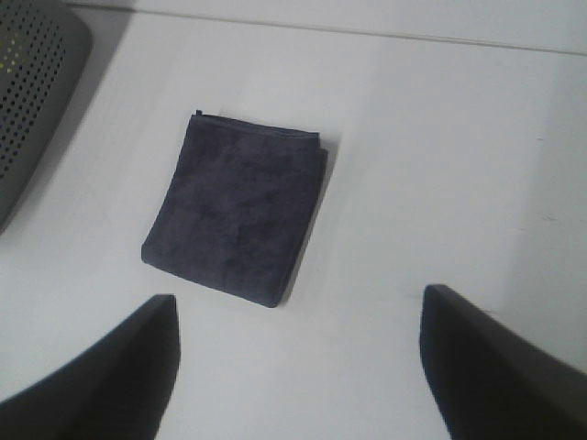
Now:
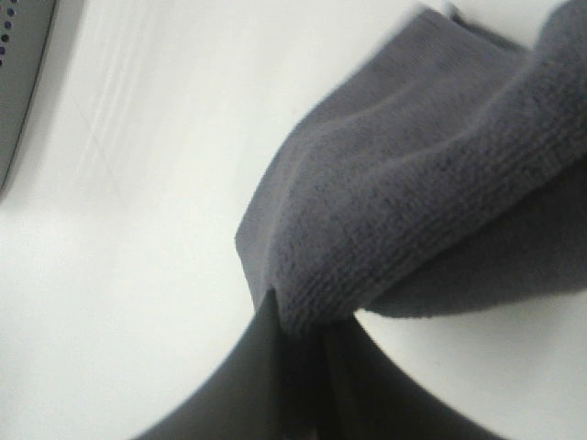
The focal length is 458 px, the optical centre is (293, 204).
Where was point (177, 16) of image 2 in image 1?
[155, 109]
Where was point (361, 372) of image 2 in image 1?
on the gripper
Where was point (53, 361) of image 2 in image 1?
[33, 342]
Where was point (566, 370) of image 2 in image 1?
[354, 251]
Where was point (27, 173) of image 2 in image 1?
[27, 210]
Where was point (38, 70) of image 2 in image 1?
[47, 144]
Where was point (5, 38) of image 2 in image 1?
[31, 123]
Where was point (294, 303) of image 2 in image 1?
moved
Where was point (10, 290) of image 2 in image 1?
out of view
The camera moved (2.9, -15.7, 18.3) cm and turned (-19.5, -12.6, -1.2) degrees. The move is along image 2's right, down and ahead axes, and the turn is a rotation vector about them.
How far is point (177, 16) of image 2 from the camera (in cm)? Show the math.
Same point in image 1: (155, 109)
Lens distortion: small
With the camera's turn undone = (155, 109) rotated by (19.5, 12.6, 1.2) degrees = (253, -68)
Parallax in y = -68 - 16 = -84 px
Pixels from centre = -68 - 204 = -272 px
Depth = (focal length * move down - pixels from centre * move ahead) / parallax = (458 * (-15.7) - (-272) * 18.3) / (-84) = (-7190.6 - (-4977.6)) / (-84) = -2213 / (-84) = 26.3 cm
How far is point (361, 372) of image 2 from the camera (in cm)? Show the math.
Same point in image 1: it moves with the camera, so can't triangulate
Depth by eye ≈ 7.8 cm
